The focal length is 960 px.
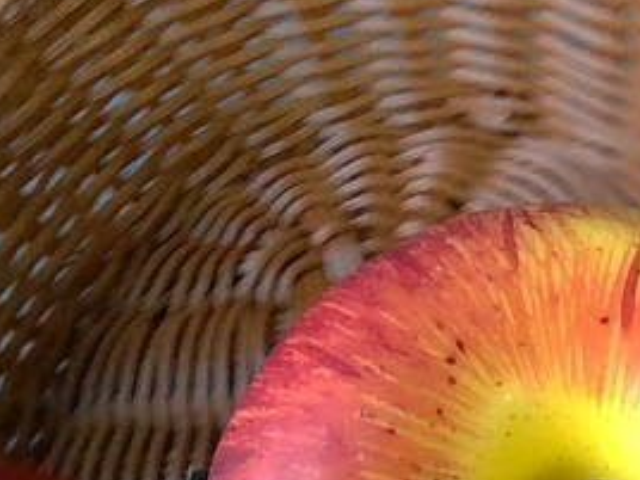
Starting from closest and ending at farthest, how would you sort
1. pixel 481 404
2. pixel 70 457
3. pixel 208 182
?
pixel 481 404, pixel 70 457, pixel 208 182

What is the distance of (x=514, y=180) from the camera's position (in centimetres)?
22.3

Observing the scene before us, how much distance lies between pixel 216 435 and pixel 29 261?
0.198 ft

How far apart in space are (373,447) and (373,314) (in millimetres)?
12

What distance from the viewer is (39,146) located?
0.746 feet

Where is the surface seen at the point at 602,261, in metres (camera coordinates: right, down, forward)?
(0.025, 0.002, 0.082)

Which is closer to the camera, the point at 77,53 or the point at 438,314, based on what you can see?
the point at 438,314

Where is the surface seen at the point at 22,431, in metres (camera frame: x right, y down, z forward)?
(-0.066, 0.043, 0.223)

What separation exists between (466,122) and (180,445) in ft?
0.335

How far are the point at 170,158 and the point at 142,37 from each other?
0.097ft

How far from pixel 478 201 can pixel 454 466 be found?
0.149 metres

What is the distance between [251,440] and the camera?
85mm

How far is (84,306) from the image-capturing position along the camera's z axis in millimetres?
235

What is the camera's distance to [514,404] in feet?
0.258

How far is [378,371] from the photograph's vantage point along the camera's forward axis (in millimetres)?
81

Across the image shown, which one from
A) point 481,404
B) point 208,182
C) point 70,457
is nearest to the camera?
point 481,404

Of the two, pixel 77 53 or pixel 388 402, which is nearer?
pixel 388 402

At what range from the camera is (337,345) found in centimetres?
8.5

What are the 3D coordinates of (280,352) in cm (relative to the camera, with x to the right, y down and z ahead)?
(-0.3, 1.0, 9.0)

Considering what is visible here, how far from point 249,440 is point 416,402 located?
1.6 cm

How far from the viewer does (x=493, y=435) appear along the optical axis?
7.8 centimetres

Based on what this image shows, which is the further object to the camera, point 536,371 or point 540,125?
point 540,125

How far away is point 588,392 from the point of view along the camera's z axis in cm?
7.8
